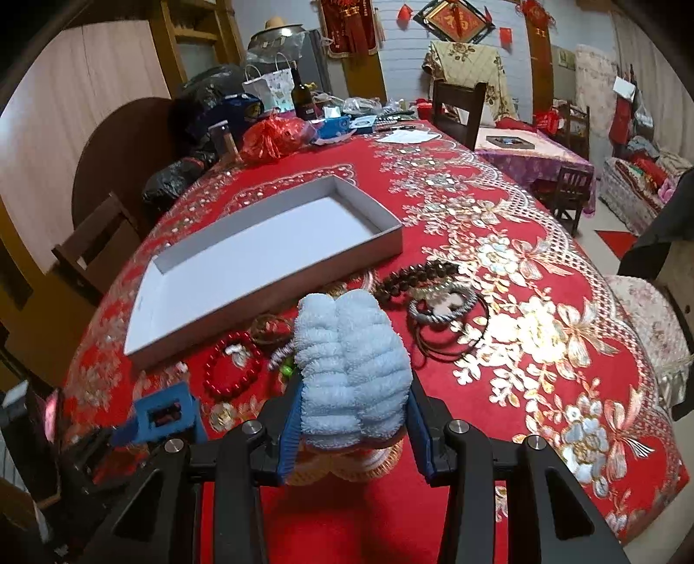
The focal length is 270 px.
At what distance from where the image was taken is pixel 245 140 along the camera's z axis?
692mm

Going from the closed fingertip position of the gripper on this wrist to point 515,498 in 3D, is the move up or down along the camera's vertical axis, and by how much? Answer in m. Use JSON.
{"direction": "down", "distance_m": 0.021}

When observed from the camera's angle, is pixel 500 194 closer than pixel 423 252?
No

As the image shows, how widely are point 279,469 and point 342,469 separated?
108 millimetres

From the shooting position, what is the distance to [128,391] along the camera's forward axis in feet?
0.747

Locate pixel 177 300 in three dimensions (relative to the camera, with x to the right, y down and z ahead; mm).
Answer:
(-237, -12, 316)

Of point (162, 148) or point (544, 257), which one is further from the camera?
point (162, 148)

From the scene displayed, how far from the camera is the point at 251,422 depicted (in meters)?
0.078

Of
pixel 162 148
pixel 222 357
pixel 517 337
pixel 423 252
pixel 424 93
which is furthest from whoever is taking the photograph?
pixel 424 93

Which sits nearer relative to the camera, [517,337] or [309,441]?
[309,441]

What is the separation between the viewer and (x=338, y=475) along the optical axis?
0.500 feet

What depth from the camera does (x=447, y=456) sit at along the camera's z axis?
2.66 inches

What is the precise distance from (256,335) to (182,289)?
0.629 feet

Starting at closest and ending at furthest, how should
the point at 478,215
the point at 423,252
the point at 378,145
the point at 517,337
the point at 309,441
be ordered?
1. the point at 309,441
2. the point at 517,337
3. the point at 423,252
4. the point at 478,215
5. the point at 378,145

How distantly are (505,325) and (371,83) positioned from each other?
288.0cm

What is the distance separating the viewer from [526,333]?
7.51 inches

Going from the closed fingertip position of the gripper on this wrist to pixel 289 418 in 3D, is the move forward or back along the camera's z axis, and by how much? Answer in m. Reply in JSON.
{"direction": "back", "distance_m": 0.042}

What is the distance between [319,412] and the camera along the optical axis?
0.101 m

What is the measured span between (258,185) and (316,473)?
1.968 feet

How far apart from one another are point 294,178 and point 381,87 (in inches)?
97.81

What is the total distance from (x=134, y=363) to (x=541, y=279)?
0.456m

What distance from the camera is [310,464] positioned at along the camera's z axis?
6.29 inches

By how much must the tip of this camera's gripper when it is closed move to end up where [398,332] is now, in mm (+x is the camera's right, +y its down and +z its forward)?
(40, -17, 91)

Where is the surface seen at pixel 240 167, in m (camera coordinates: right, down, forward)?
(-0.361, -0.466, 0.746)

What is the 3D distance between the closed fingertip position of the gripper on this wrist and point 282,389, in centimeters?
9.6

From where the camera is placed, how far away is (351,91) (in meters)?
2.045

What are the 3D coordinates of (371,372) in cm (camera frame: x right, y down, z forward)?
(0.8, 2.5, 10.1)
